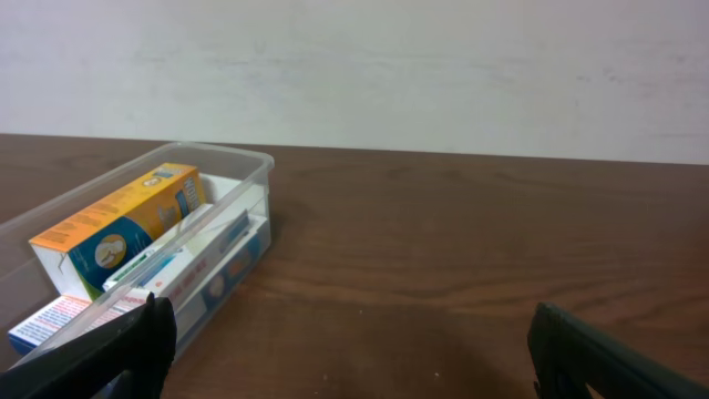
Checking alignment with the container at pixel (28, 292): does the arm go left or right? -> I'd say left.
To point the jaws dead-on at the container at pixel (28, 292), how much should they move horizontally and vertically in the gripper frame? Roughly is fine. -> Move 0.25 meters left and 0.11 meters down.
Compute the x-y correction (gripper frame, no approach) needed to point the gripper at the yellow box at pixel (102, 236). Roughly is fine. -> Go 0.19 meters left and 0.07 meters down.
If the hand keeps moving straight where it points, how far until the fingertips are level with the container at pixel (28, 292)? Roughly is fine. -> 0.14 meters from the fingertips.
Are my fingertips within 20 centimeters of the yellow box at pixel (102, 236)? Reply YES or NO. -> NO
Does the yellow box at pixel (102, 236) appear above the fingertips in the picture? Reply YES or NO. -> YES.
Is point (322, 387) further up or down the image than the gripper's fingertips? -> Point (322, 387) is further down in the image.
